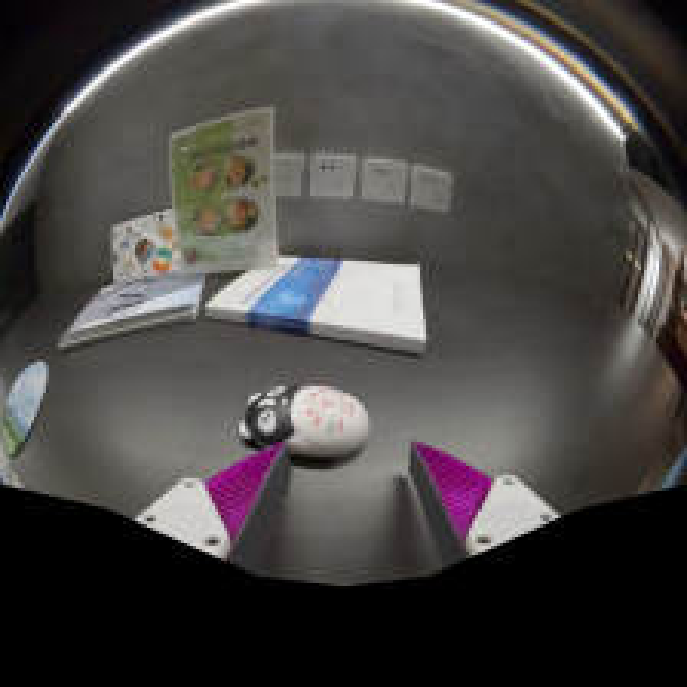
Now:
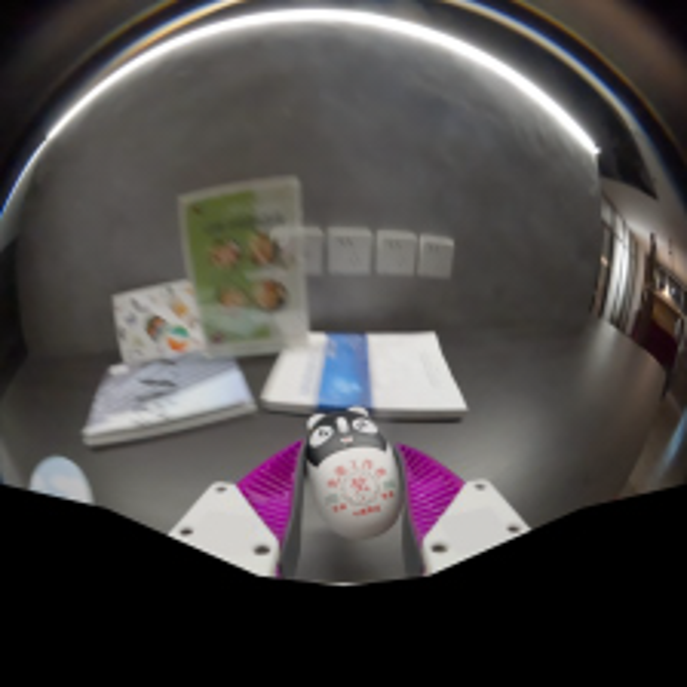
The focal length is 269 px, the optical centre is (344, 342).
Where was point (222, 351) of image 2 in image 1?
[196, 268]
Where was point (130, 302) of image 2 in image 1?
[125, 229]
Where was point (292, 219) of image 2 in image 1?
[266, 142]
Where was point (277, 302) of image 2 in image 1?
[248, 220]
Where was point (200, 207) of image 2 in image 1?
[186, 139]
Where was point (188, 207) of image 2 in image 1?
[175, 140]
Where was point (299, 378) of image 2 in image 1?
[248, 290]
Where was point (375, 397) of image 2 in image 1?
[318, 311]
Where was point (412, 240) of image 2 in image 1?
[403, 168]
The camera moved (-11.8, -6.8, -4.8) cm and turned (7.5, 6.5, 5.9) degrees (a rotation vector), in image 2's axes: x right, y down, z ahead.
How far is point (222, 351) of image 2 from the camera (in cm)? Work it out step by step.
In image 1: (196, 268)
Lens distortion: too large to triangulate
Depth ≈ 48.4 cm
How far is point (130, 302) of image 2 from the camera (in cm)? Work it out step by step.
In image 1: (125, 229)
Lens distortion: too large to triangulate
Depth ≈ 42.5 cm
